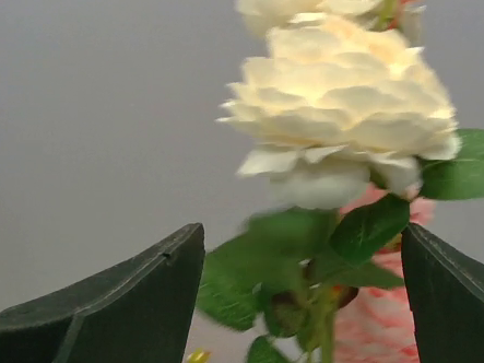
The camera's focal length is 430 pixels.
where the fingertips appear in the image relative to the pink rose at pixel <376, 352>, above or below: above
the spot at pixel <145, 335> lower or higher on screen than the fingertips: lower
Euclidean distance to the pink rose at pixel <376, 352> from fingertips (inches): 3
